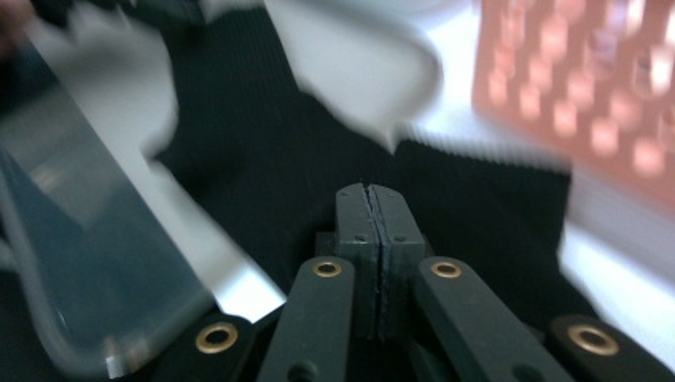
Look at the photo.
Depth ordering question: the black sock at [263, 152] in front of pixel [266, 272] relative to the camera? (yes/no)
no
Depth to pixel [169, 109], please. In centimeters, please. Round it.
21
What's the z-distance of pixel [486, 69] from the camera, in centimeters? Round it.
15
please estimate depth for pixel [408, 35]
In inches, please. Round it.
8
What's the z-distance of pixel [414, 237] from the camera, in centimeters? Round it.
8
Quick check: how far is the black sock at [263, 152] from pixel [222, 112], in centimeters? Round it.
4
